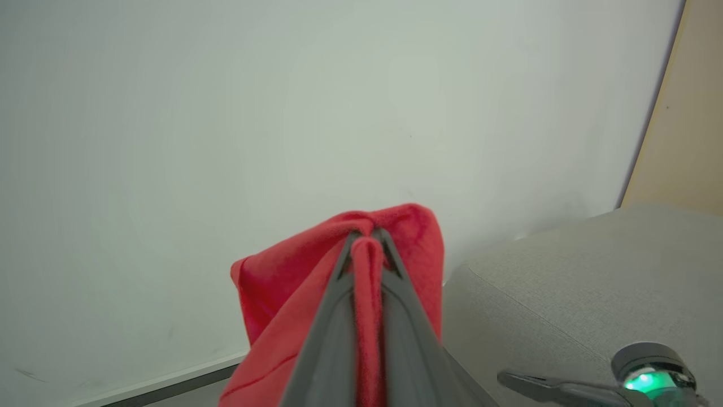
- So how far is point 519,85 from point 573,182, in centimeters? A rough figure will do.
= 59
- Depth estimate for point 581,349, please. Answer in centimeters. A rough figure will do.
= 43
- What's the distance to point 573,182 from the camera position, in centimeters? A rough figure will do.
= 116
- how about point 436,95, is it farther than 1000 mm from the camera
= No.
